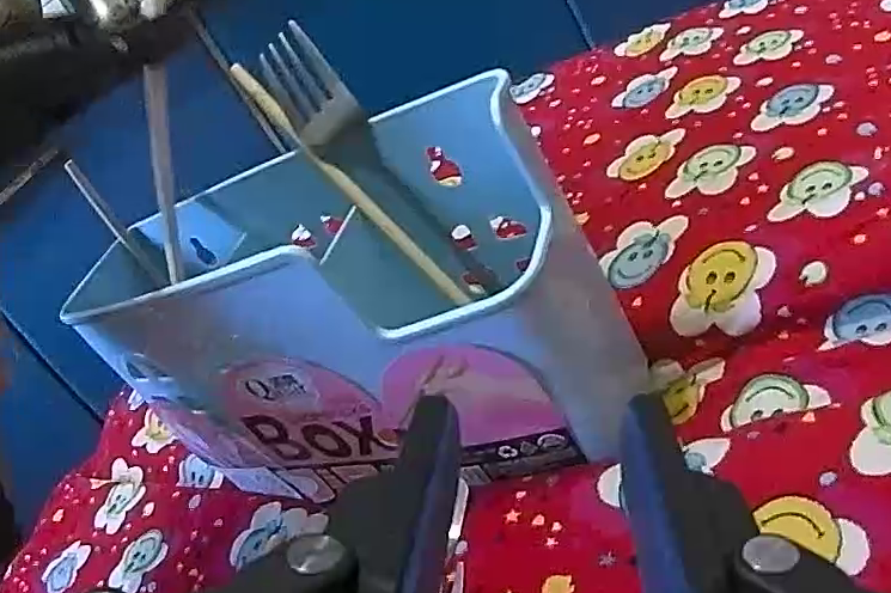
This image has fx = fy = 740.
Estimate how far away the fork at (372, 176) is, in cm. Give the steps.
True size: about 9.5 cm
Edge pixels: (270, 44), (443, 268)
Apparent size = sqrt((443 - 270)^2 + (268 - 44)^2) = 283 px
Depth = focal length * true size / apparent size = 740 * 9.5 / 283 = 24.8 cm
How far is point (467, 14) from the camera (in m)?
0.946
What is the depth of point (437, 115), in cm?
22.0
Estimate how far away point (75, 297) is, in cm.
24.9
